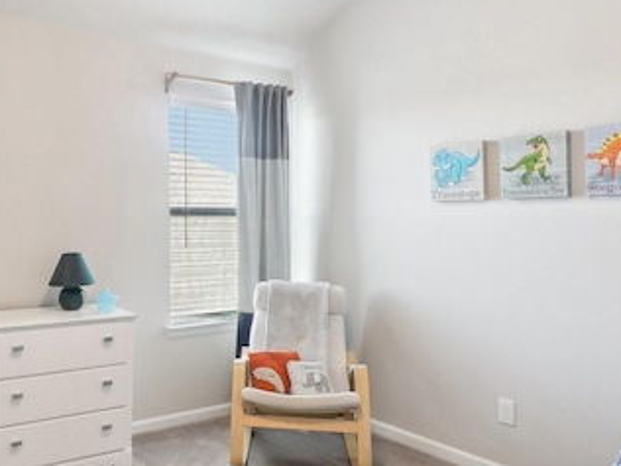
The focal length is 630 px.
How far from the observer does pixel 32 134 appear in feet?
10.6

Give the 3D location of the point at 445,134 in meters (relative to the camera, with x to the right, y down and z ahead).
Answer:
(0.69, -0.52, 3.61)

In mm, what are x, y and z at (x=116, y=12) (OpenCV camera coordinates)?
(-1082, -1227, 3415)

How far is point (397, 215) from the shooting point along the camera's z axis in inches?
151

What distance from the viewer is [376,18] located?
3.94 metres

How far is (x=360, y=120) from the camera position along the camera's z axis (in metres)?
4.04

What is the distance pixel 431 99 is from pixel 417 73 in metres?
0.18

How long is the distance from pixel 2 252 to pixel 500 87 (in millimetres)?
2680

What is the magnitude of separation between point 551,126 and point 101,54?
2372mm

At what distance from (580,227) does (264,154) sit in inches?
75.6

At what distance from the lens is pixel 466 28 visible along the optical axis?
3515mm

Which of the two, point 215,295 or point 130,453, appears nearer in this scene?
point 130,453

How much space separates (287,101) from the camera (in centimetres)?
440

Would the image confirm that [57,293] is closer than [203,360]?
Yes

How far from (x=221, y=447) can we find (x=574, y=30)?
2714mm

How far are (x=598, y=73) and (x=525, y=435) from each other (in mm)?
1695

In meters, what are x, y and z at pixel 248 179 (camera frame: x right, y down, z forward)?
(-0.42, -0.34, 4.10)

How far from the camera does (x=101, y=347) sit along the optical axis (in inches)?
119

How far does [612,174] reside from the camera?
9.74 feet

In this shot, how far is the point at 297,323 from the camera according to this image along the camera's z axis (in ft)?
12.1

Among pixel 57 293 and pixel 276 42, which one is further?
pixel 276 42
